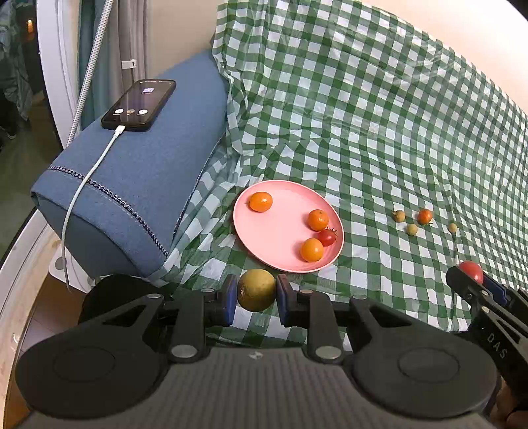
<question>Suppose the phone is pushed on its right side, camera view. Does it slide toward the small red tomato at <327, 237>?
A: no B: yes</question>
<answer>A</answer>
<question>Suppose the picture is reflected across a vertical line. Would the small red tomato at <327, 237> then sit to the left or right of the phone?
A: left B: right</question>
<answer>A</answer>
